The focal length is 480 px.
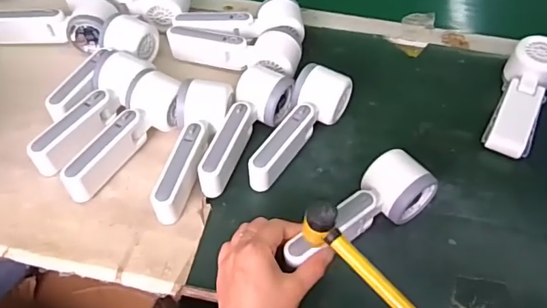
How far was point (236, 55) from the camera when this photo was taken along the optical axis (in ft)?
1.98

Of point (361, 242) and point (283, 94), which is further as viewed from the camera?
point (283, 94)

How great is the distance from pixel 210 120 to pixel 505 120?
13.09 inches

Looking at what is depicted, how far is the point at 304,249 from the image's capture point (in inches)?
16.64

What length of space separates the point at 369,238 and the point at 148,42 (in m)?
0.36

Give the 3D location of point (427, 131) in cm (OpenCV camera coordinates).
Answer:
(18.3, -2.6, 57.3)

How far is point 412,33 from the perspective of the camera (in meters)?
0.68

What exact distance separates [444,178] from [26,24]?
548 millimetres

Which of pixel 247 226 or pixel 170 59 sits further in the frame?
pixel 170 59

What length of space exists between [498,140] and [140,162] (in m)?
0.40

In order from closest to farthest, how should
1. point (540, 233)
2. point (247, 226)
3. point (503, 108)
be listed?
point (247, 226) < point (540, 233) < point (503, 108)

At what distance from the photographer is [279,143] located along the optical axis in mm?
498

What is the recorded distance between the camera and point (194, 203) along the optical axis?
1.610 ft

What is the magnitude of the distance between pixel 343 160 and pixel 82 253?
0.29m

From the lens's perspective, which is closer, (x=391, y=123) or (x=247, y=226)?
(x=247, y=226)

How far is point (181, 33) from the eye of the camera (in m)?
0.61

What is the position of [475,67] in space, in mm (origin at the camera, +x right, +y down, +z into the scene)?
(266, -113, 637)

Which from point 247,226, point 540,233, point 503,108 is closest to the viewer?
point 247,226

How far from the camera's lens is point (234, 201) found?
504 millimetres

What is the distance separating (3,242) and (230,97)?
0.27m

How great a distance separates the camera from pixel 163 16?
0.64 metres

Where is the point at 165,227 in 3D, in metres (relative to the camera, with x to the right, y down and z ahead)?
(-0.107, 0.073, 0.477)

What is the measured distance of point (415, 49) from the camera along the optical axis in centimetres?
66.1
